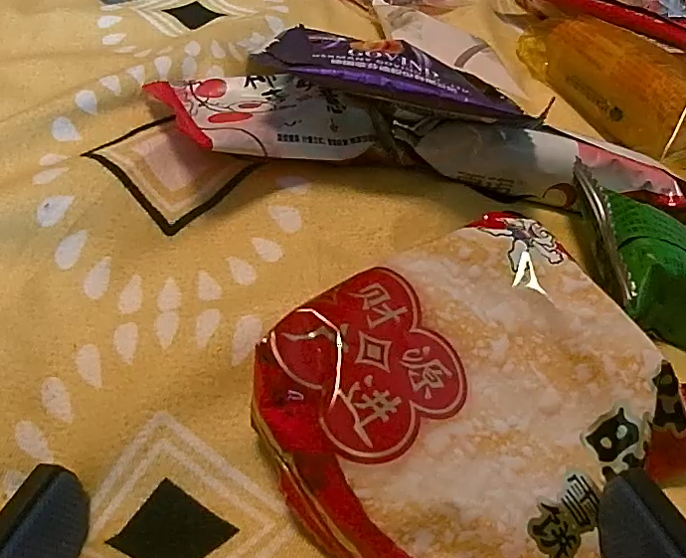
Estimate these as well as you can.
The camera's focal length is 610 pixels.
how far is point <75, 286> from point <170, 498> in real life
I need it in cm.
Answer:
5.1cm
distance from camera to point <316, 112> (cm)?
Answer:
I'd estimate 15.5cm.
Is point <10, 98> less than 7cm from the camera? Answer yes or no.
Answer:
no
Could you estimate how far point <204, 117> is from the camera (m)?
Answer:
0.146m, roughly.
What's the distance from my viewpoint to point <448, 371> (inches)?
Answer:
4.2in or so.
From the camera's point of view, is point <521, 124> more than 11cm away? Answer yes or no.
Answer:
yes
